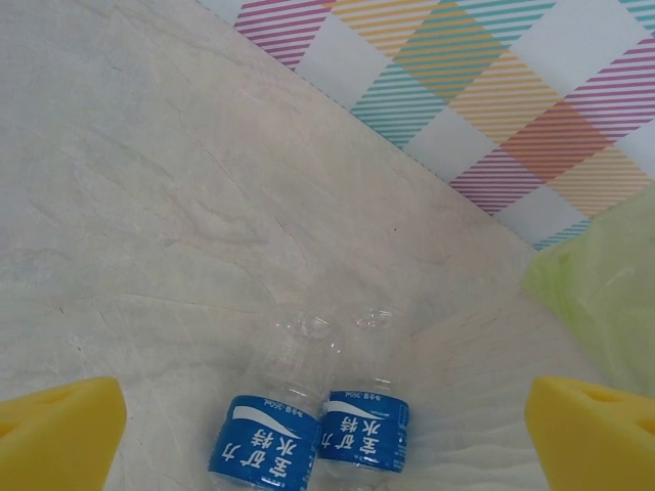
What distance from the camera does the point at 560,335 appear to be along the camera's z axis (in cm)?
22.0

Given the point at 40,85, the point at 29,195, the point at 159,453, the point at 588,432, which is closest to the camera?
the point at 588,432

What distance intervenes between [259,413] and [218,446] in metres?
0.031

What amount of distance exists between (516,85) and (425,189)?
15.5cm

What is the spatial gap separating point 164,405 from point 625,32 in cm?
51.8

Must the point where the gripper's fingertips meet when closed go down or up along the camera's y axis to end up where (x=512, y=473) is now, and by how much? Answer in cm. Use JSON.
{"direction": "down", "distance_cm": 9.5}

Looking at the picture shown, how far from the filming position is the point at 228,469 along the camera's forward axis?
0.748ft

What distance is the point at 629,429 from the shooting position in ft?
0.217

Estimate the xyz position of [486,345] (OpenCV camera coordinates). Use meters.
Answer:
(0.113, 0.068, 0.275)

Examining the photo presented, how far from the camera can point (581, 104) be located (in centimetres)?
44.3

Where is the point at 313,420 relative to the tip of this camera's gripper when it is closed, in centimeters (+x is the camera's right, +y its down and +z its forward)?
(-0.6, 7.6, 16.4)

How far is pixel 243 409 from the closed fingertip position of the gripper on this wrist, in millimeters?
174

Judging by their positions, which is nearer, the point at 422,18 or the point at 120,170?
the point at 120,170

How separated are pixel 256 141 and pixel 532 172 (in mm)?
360

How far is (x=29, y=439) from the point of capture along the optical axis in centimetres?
6.4

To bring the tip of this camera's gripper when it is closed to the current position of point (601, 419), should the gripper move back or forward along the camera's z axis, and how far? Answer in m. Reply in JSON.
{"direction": "back", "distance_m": 0.022}

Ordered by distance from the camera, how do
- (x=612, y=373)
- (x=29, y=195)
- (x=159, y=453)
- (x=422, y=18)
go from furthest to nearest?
1. (x=422, y=18)
2. (x=29, y=195)
3. (x=159, y=453)
4. (x=612, y=373)

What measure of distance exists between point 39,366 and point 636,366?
1.048 feet

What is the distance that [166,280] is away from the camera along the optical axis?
0.305m

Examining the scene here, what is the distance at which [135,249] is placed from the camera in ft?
0.997

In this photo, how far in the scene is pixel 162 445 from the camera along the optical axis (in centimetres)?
25.9

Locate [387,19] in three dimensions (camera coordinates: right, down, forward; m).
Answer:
(0.071, -0.245, 0.431)

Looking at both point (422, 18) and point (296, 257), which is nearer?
point (296, 257)

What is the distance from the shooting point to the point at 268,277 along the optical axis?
35.2 centimetres

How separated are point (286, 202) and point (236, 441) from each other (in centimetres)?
22.8

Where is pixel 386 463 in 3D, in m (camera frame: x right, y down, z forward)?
(0.043, 0.143, 0.263)

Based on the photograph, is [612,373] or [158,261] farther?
[158,261]
